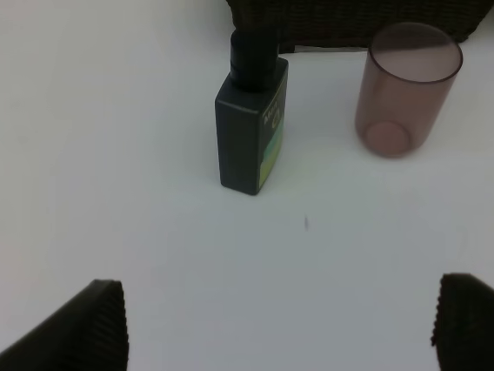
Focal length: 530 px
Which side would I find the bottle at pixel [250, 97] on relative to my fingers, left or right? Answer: left
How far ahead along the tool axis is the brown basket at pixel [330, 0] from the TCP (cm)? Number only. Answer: 38.7
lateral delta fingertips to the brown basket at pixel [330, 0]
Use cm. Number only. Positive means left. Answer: -5.5
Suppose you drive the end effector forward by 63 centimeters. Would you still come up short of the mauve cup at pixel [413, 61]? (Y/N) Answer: N
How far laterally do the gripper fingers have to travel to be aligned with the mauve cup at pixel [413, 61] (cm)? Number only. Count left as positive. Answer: -11.3
